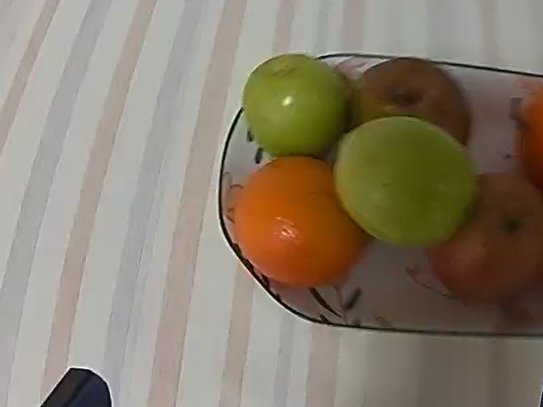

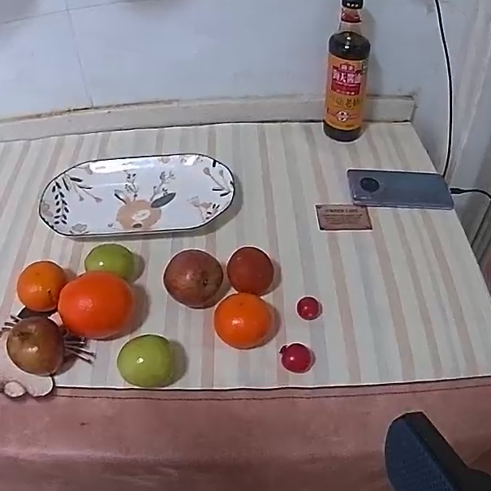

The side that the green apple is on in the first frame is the right.
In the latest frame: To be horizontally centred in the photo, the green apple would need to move right.
